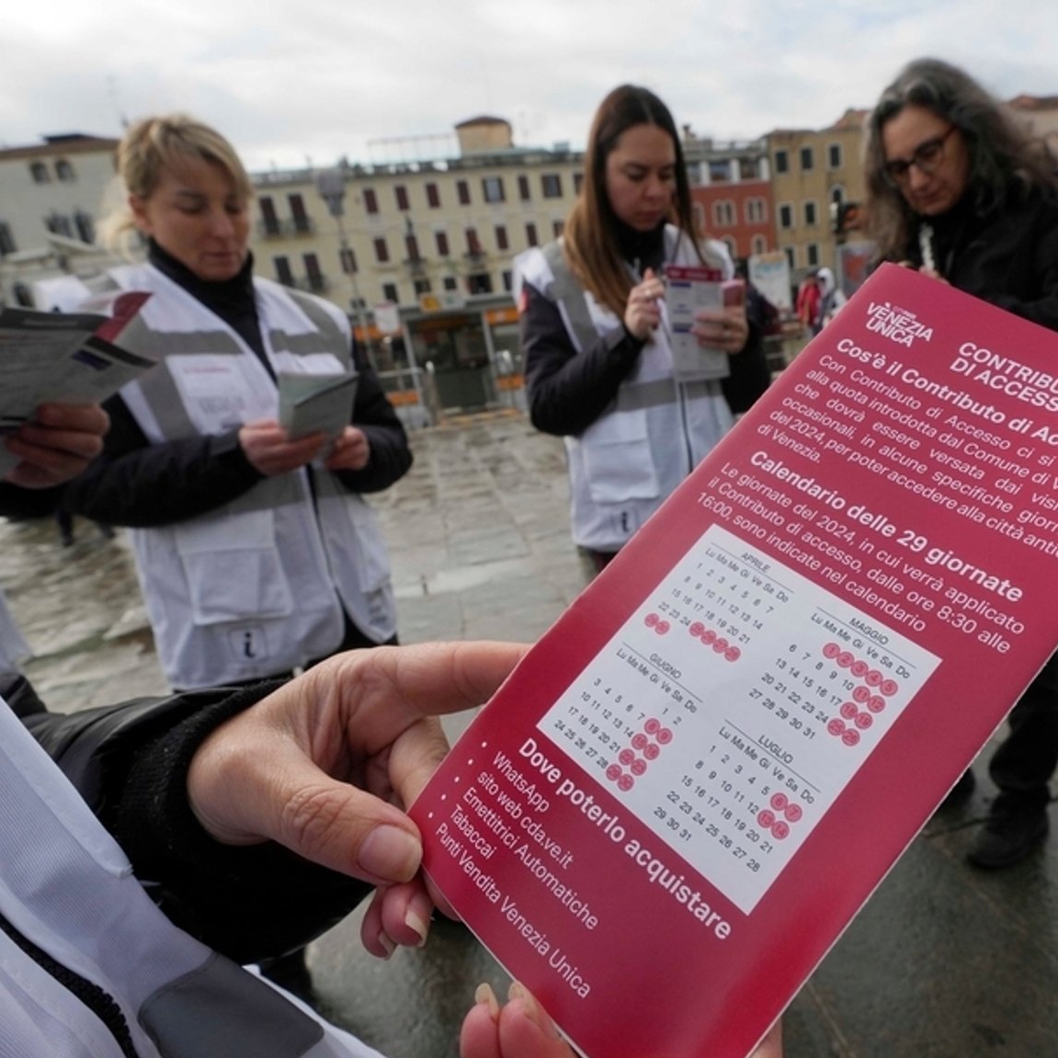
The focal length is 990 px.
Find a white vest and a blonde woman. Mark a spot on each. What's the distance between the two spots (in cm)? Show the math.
White vest: pixel (271, 529), depth ≈ 169.0 cm
Blonde woman: pixel (224, 443), depth ≈ 160.9 cm
Difference across the image ≈ 14.7 cm
Depth difference = 169.0 - 160.9 = 8.1 cm
Straight-line distance = sqrt(difference across the image^2 + depth difference^2) = sqrt(14.7^2 + 8.1^2) = 16.8 cm
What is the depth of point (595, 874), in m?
0.750
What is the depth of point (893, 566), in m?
0.769
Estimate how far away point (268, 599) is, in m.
1.685
